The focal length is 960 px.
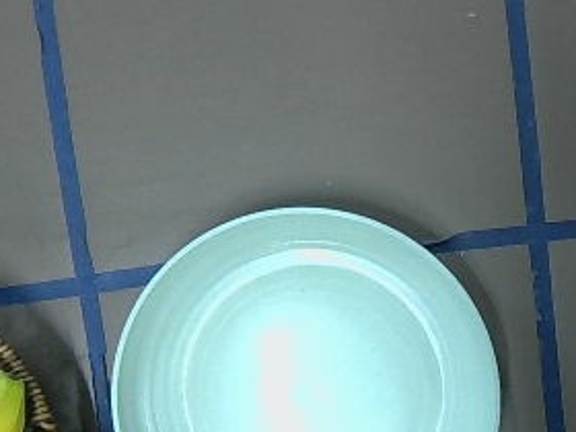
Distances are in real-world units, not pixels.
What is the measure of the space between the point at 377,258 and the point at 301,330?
5.6 cm

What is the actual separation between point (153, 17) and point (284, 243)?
13.4cm

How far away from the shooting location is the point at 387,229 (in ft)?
1.58

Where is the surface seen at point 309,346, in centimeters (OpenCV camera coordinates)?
(1.1, 6.8, 50.5)

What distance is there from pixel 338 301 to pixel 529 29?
17.1 centimetres

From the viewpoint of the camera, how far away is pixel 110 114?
0.52 meters

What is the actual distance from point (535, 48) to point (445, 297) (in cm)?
13.6

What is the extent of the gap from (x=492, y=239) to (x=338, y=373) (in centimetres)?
10.7

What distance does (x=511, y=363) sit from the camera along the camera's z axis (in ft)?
1.63

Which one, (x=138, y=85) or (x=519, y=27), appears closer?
(x=519, y=27)

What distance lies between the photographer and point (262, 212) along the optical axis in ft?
1.61

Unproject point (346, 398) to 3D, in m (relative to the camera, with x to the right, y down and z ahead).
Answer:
(0.030, 0.096, 0.504)

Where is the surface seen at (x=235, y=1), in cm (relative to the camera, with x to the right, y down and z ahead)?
(-2.5, -10.9, 50.9)

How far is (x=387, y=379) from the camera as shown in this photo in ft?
1.64

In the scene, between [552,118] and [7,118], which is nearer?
[552,118]

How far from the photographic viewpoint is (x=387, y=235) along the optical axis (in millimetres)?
482

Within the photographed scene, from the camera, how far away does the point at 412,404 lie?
0.50m

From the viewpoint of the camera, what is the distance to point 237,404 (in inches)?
20.15

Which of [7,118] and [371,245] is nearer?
[371,245]

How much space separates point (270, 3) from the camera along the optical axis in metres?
0.51

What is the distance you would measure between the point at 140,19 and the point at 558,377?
11.22 inches
